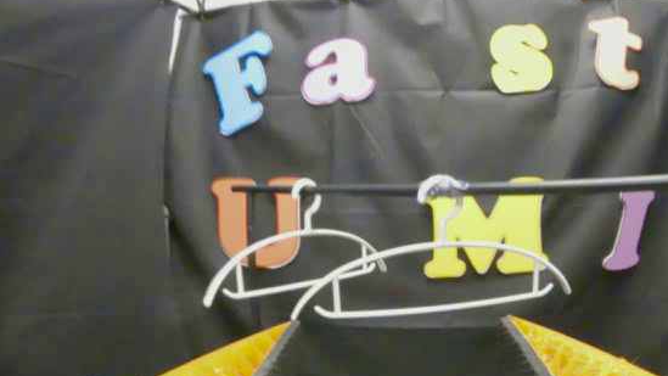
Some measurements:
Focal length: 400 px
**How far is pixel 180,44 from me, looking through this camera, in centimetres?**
117.5

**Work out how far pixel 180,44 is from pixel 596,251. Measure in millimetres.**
1433

